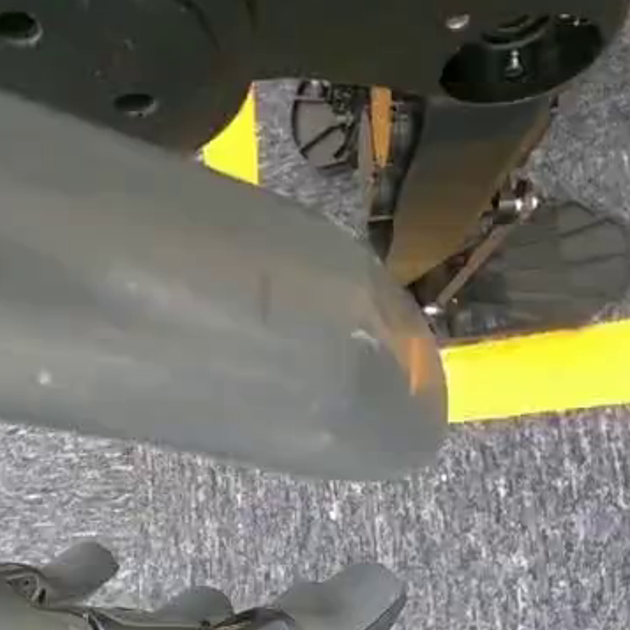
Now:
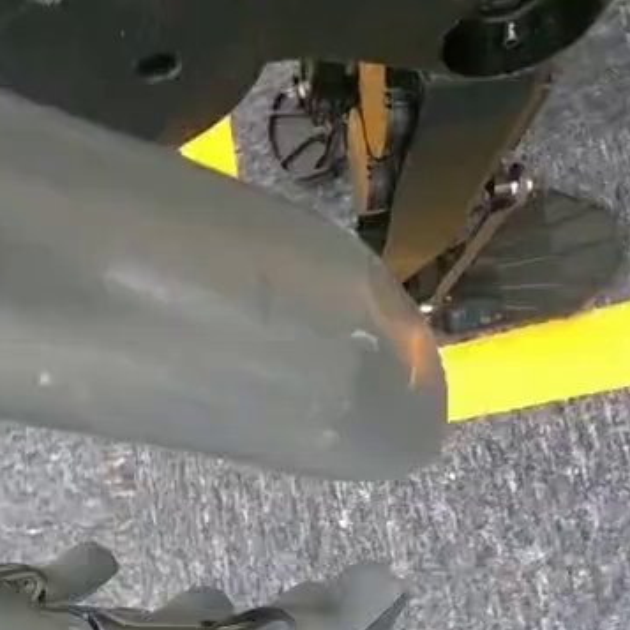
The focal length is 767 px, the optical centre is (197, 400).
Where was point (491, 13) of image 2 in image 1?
[496, 40]
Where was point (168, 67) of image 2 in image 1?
[144, 105]
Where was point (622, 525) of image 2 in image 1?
[606, 539]
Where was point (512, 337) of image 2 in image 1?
[517, 344]
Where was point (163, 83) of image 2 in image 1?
[142, 116]
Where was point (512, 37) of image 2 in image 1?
[515, 66]
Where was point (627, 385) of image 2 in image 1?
[624, 402]
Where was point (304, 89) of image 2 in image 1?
[322, 83]
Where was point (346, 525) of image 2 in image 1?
[336, 517]
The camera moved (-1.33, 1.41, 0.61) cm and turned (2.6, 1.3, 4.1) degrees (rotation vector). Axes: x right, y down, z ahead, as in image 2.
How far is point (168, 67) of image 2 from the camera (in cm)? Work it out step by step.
Match in image 1: (144, 105)
Lens distortion: small
Corrected for the turn = (144, 105) rotated by (-2.6, -1.3, -4.1) degrees = (108, 149)
Parallax in y = 149 − 67 = 82 px
Pixels from centre = 149 − 400 = -251 px
Depth = (focal length × move down − pixels from centre × move ahead) ÷ parallax = (767 × 1.41 − (-251) × 0.61) ÷ 82 = (1081.47 − (-153.11)) ÷ 82 = 1234.58 ÷ 82 = 15.1 cm
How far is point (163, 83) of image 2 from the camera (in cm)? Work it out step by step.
Match in image 1: (142, 116)
Lens distortion: small
Corrected for the turn = (142, 116) rotated by (-2.6, -1.3, -4.1) degrees = (107, 160)
Parallax in y = 160 − 83 = 77 px
Pixels from centre = 160 − 400 = -240 px
Depth = (focal length × move down − pixels from centre × move ahead) ÷ parallax = (767 × 1.41 − (-240) × 0.61) ÷ 77 = (1081.47 − (-146.4)) ÷ 77 = 1227.87 ÷ 77 = 15.9 cm
